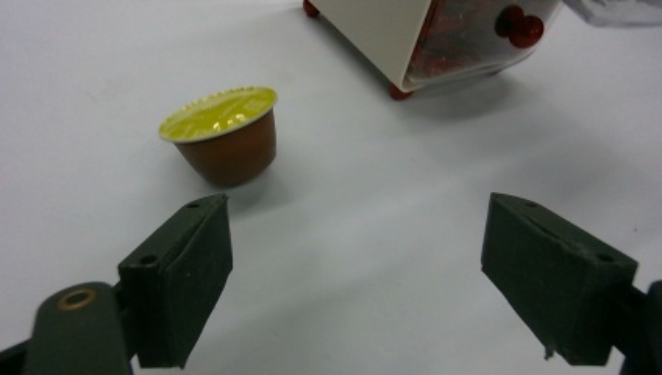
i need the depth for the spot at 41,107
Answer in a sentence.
Its depth is about 18.4 centimetres.
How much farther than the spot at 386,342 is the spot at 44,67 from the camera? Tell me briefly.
7.2 centimetres.
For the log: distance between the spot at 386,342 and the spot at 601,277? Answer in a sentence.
It's about 8.7 centimetres.
